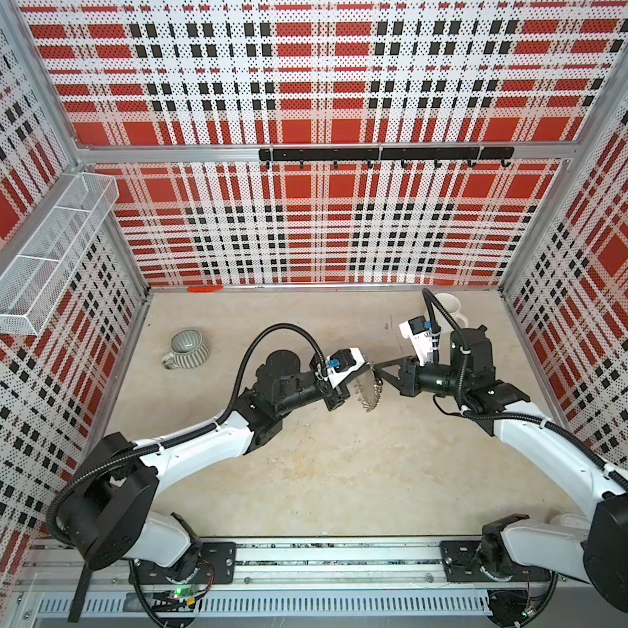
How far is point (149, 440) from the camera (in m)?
0.481
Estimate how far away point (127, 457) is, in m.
0.446
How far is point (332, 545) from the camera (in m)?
0.779
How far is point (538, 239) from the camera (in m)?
1.090
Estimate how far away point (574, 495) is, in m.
0.477
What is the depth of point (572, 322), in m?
0.972
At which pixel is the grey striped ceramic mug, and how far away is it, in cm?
(188, 347), 109.0 cm
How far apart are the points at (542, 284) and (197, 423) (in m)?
1.023
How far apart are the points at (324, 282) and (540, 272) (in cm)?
64.9
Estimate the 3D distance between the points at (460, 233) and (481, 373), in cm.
64.1
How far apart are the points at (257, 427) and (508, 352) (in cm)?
80.4
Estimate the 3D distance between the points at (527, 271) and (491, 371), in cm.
68.9
